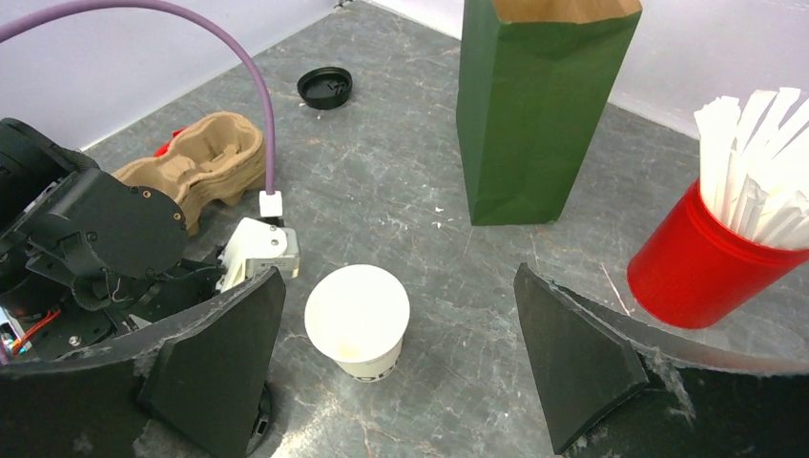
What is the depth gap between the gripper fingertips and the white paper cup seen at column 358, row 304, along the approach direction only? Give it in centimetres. About 9.5 centimetres
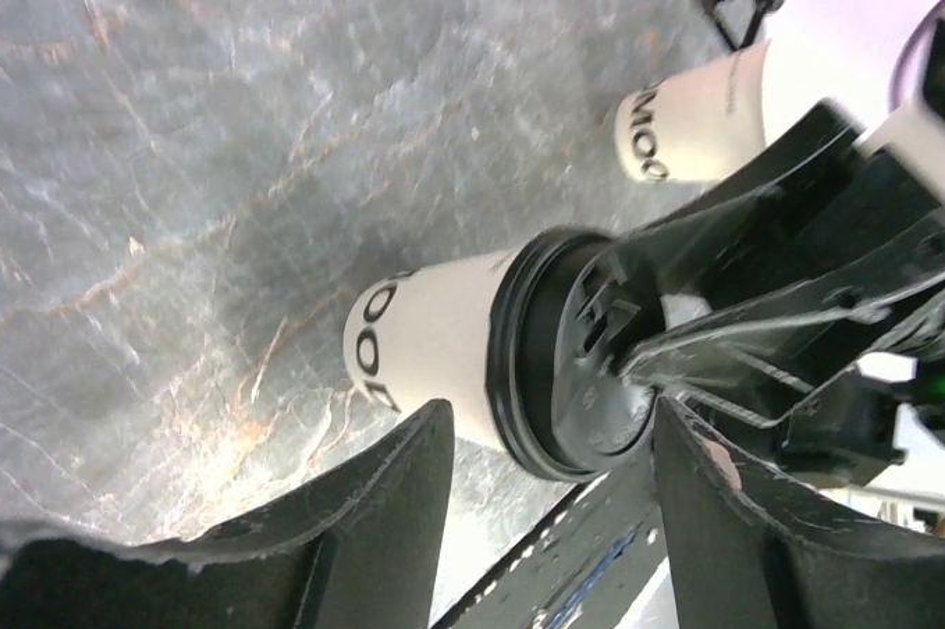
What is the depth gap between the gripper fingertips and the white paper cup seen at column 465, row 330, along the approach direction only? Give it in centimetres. About 4.5 centimetres
